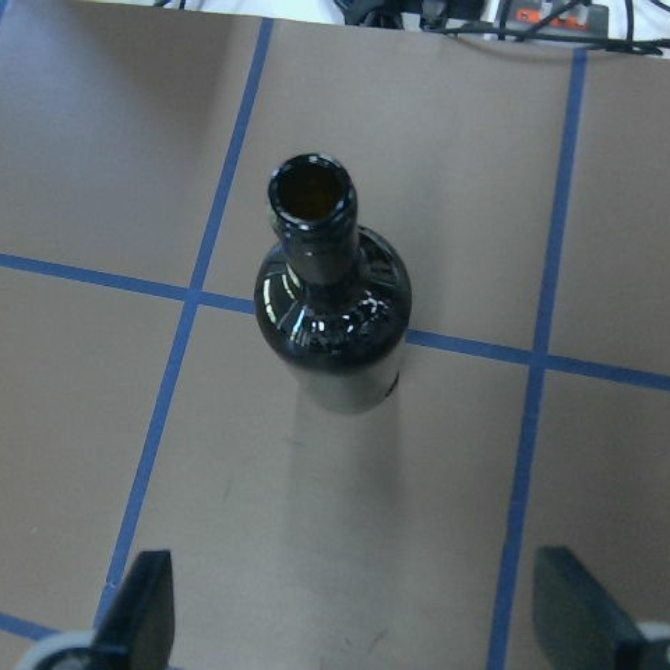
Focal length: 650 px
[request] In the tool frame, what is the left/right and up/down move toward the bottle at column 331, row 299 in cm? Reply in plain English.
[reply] Needs 0.0 centimetres left and 6.3 centimetres up to point at the bottle at column 331, row 299.
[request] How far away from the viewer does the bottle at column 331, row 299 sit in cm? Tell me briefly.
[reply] Roughly 24.6 centimetres from the viewpoint.
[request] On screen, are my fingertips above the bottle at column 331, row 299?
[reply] No.
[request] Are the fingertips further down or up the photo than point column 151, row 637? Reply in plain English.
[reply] In the photo, the fingertips appear further up.
